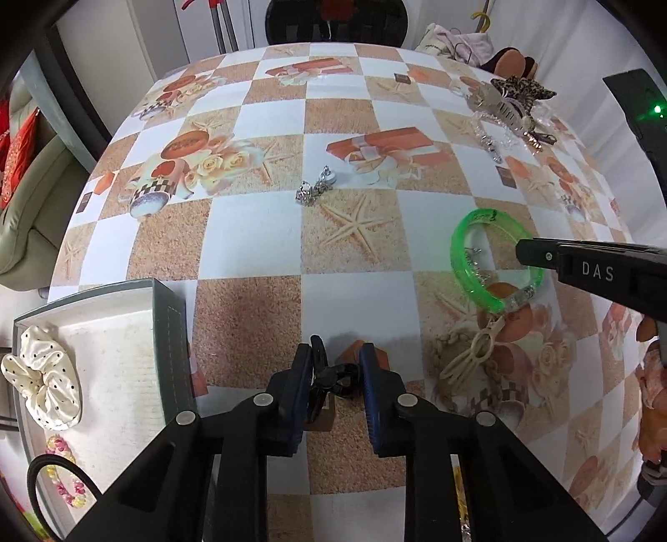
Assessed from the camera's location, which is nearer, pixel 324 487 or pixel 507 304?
pixel 324 487

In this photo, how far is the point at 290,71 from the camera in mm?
230

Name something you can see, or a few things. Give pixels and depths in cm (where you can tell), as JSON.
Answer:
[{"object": "tray", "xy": [169, 334], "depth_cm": 11.1}, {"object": "cream scrunchie", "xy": [42, 377]}, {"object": "bead bracelet", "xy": [63, 471]}, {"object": "tablecloth", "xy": [250, 234], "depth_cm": 15.6}, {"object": "cream clip", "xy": [475, 355], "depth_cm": 13.0}, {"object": "black clip", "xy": [334, 377], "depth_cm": 11.3}]

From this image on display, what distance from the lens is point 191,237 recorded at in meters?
0.154

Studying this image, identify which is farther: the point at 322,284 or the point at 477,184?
the point at 477,184

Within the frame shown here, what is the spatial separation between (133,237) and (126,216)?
3.0 cm

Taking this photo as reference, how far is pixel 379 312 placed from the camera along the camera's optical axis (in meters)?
0.143

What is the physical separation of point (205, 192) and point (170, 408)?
0.489 ft

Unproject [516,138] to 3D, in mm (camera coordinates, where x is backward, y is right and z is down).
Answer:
(-219, 220, -179)

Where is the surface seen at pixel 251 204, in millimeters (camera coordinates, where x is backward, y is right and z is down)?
(-164, -59, -55)

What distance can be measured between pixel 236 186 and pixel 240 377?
131 mm

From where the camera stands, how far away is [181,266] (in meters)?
0.147

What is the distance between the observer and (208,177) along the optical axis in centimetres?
17.2

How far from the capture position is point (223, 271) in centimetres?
14.7

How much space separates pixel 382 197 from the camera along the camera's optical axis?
17.0cm

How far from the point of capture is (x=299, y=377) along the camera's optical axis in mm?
86

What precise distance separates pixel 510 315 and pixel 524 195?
0.418 feet

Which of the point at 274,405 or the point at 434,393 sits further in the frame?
the point at 434,393
